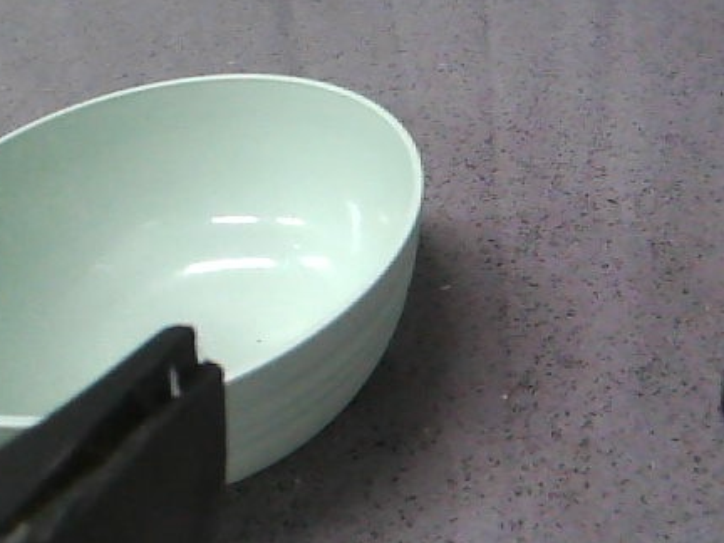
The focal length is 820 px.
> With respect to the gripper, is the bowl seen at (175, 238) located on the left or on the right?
Left.
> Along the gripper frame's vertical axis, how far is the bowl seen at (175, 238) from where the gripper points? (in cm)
Down by 10.9 cm.
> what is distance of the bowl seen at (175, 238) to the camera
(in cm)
Approximately 40.1 cm.
